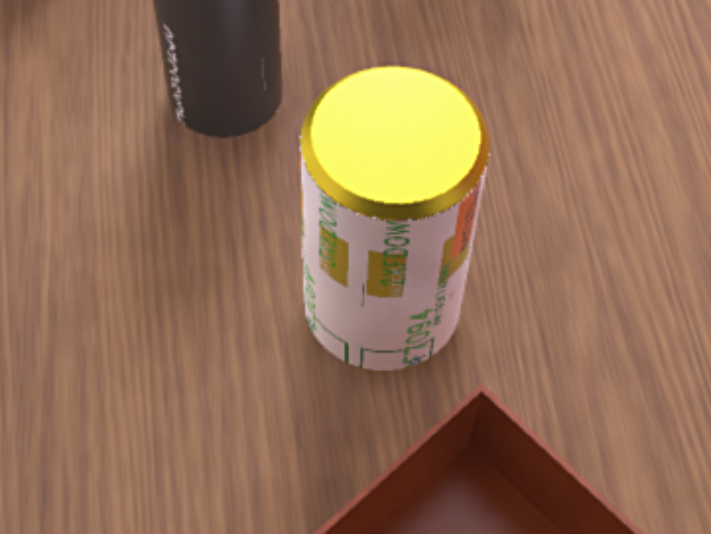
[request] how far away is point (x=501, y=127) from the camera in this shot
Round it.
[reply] 60 cm.
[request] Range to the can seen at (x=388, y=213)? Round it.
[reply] 43 cm.
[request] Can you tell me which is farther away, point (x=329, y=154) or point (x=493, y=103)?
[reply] Point (x=493, y=103).
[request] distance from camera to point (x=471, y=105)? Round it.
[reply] 45 cm.
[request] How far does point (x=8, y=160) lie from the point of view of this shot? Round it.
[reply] 58 cm.
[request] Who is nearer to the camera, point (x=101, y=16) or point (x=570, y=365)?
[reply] Point (x=570, y=365).
